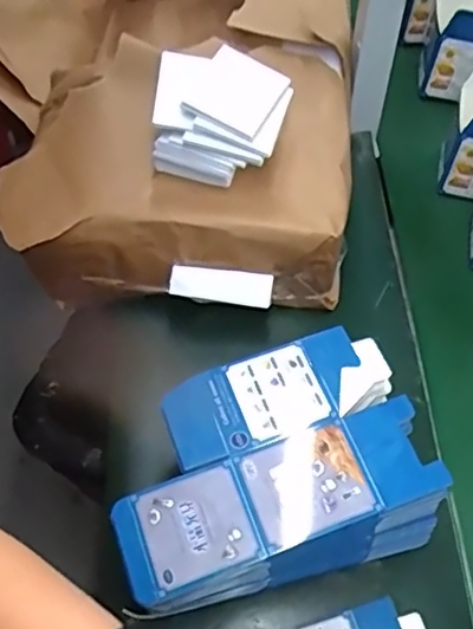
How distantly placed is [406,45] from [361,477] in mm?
666

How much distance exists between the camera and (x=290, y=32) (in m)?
0.745

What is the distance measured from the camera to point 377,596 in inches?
21.69

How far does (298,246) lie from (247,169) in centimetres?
10.5

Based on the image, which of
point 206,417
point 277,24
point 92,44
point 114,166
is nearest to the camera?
point 206,417

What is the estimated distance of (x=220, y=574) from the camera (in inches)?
17.81

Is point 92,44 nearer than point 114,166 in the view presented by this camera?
No

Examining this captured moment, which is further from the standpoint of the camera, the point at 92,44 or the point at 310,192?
the point at 92,44

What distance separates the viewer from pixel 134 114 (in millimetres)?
693

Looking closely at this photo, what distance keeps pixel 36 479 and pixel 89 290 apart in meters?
0.788

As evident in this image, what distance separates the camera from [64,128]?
28.40 inches

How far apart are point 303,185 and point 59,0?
454 millimetres

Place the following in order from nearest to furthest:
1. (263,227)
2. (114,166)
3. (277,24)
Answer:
(263,227) < (114,166) < (277,24)

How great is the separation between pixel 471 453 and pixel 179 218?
372mm

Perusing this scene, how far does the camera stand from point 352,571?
1.830ft

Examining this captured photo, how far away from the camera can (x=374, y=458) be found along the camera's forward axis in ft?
1.596

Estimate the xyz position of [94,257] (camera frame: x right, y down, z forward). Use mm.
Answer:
(-139, -55, 666)

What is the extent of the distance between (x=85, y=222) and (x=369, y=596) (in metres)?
0.426

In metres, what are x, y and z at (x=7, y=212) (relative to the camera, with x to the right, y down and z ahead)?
(-0.220, -0.097, 0.665)

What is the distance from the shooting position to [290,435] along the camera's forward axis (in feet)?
1.649

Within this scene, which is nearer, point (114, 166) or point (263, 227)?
point (263, 227)

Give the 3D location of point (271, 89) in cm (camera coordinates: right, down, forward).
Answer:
(3.5, -21.6, 65.7)

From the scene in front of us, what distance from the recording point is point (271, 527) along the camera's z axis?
0.460m
